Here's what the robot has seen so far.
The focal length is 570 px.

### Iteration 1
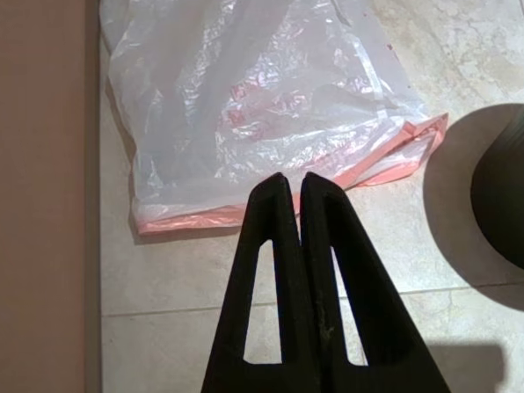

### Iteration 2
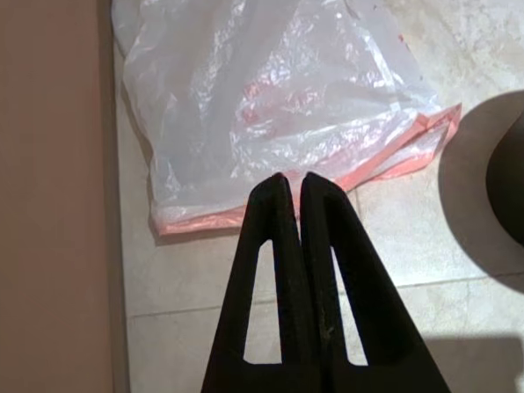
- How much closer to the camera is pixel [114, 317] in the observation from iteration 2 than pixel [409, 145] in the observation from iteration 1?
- 13 centimeters
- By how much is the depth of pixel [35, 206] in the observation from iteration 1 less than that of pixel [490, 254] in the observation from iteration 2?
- 22 centimeters

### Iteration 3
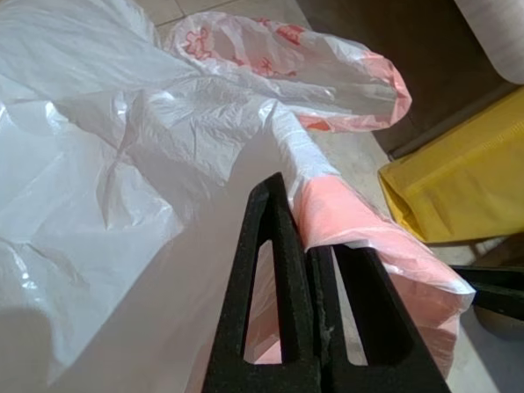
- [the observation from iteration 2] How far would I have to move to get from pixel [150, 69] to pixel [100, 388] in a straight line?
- 40 centimeters

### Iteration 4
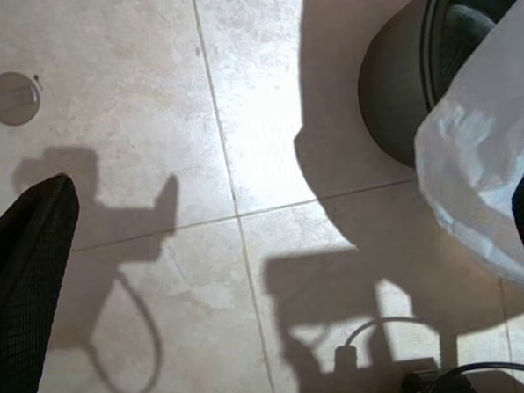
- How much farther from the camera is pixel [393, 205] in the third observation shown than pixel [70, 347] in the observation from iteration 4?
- 32 centimeters
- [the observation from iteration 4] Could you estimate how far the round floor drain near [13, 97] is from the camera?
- 64 centimeters
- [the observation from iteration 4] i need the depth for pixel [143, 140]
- 66 centimeters
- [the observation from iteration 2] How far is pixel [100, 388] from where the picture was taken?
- 57 centimeters
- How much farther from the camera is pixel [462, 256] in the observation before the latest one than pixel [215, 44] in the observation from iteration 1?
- 34 centimeters
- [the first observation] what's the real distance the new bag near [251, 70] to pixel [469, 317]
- 40 centimeters
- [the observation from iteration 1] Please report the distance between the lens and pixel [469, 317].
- 69 centimeters
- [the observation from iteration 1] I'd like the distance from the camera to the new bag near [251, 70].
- 73 centimeters
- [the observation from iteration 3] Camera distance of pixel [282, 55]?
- 74 centimeters
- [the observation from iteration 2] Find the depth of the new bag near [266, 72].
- 74 centimeters
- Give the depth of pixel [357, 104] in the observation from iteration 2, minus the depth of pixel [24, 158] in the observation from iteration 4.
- 12 centimeters
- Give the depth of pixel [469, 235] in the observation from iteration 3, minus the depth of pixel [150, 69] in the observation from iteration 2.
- 18 centimeters
